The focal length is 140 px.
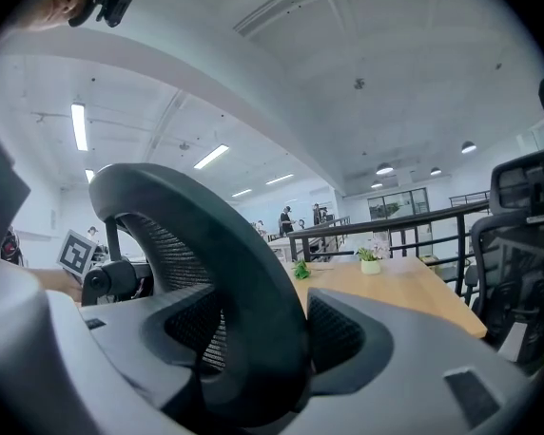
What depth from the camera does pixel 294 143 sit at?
1.76 metres

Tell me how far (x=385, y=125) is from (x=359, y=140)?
2.794ft

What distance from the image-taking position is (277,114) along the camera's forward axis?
1.37 metres

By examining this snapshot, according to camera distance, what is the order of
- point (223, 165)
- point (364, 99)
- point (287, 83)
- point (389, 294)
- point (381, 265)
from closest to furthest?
point (389, 294)
point (381, 265)
point (287, 83)
point (364, 99)
point (223, 165)

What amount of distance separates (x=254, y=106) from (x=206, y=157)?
204.0 centimetres

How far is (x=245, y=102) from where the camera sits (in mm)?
974

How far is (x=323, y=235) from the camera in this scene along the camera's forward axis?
126.5 cm

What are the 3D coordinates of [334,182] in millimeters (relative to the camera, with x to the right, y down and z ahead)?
(1782, -985, 3861)

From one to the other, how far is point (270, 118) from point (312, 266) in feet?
4.60

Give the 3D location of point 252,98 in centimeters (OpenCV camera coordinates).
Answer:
(-16.3, -104.3, 102.6)

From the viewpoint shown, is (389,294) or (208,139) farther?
(208,139)

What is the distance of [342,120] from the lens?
2.78 meters

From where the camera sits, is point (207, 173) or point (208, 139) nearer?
point (208, 139)

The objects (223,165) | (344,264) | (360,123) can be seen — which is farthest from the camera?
(223,165)

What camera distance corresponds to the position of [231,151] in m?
3.91

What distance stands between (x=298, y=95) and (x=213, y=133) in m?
2.06

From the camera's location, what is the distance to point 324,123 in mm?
2906

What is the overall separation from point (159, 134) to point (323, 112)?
344.3cm

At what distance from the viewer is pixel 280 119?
4.624 ft

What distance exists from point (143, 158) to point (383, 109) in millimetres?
5928

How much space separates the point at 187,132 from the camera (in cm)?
262.0

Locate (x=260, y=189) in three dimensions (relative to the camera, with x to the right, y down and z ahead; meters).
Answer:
(-0.524, -1.242, 6.241)

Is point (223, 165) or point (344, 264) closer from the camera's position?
point (344, 264)
